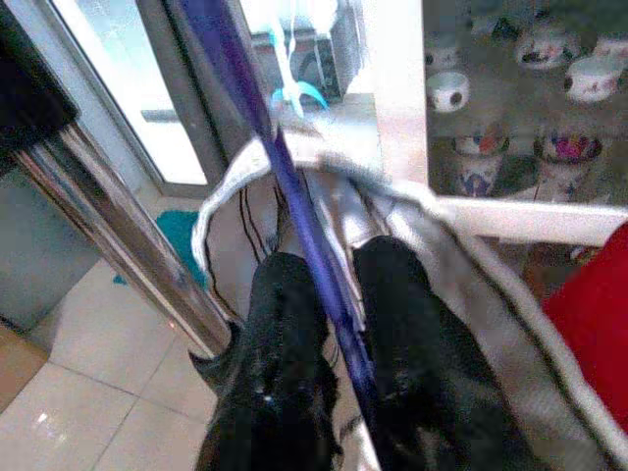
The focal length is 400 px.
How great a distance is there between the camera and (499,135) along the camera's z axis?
51.0 cm

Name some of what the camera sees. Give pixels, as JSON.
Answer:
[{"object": "thin purple plastic hanger", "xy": [293, 211]}]

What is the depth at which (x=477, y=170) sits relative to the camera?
53.9 cm

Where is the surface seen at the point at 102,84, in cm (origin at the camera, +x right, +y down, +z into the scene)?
(-64.7, -45.1, 119.9)

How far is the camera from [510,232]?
547 millimetres

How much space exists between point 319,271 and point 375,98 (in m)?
0.421

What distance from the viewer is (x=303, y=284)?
0.079 meters

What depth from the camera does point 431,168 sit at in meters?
0.540

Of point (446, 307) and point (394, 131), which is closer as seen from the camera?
point (446, 307)

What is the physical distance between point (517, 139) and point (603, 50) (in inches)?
4.86

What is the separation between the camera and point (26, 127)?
0.331 ft

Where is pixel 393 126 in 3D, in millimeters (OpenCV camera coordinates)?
(96, -131, 487)

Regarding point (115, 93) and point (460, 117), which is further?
point (115, 93)

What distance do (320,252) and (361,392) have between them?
0.088ft

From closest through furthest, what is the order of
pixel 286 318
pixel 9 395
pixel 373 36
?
pixel 286 318
pixel 373 36
pixel 9 395

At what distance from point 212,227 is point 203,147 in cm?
87.1

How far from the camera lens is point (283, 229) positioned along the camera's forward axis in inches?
5.13

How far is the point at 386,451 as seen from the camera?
61 mm
